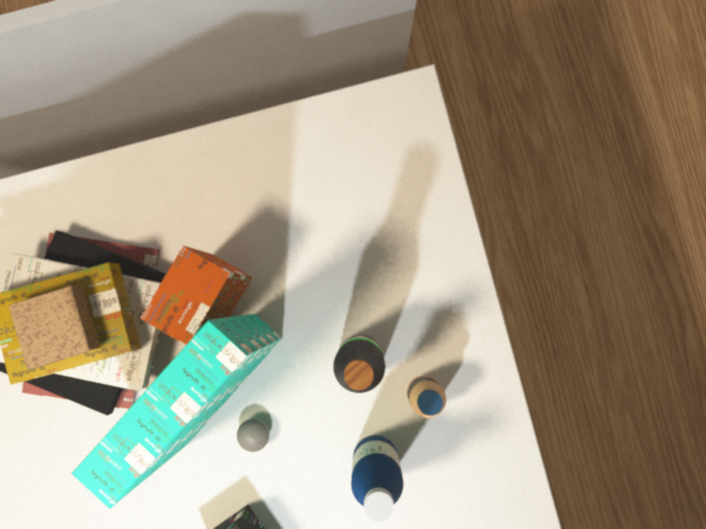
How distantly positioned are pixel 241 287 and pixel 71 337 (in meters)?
0.211

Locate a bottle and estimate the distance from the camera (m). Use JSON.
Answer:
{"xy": [426, 397], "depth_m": 0.883}

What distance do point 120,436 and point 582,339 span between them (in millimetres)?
1373

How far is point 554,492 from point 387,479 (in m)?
1.141

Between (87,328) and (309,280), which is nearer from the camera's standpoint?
(87,328)

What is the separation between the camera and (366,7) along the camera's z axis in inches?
41.31

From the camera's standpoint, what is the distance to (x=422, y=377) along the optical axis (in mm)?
958

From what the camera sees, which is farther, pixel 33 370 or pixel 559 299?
pixel 559 299

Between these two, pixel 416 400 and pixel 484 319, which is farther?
pixel 484 319

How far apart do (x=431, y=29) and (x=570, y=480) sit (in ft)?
3.818

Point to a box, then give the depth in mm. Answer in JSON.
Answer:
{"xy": [176, 406], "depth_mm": 691}

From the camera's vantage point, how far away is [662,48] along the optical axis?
185.0 cm

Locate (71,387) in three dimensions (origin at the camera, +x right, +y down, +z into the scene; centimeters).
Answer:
(-36.1, 15.8, 95.5)

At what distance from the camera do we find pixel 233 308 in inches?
38.56

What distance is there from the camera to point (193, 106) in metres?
1.284

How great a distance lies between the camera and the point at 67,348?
0.856m

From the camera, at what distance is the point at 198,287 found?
2.716ft

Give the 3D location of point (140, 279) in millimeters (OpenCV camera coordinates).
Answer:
(-267, 19, 935)

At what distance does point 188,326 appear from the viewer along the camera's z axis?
0.826 meters
